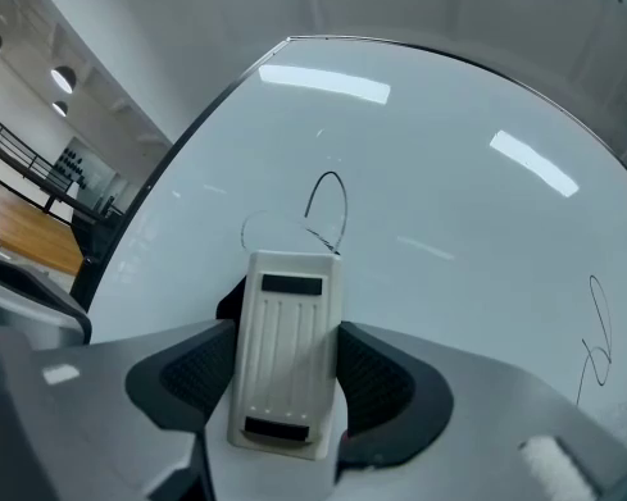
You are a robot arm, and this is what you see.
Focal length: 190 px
**Question:** Find the depth of pixel x=341, y=142. (in cm) A rough figure will do. Spell it out.
**Answer:** seventeen centimetres

**Question:** dist pixel x=341, y=142 to pixel x=360, y=197? (in cm) A rough figure will do. Spell it out.
**Answer:** six centimetres

**Question:** Straight-line distance, pixel x=258, y=105 to pixel x=432, y=190? (in cm) A rough figure will do. Spell it out.
**Answer:** twenty-three centimetres

**Question:** How far does pixel x=258, y=105 lie from the point of view of this shot? (in cm) A rough figure will do. Spell it out.
**Answer:** twenty centimetres

**Question:** How far does pixel x=117, y=281 lie from the point of view of this shot? (in cm) A rough figure will do. Spell it out.
**Answer:** fifteen centimetres

**Question:** Is the camera closer to pixel x=183, y=153 than to pixel x=360, y=197? Yes or no?
**Answer:** no

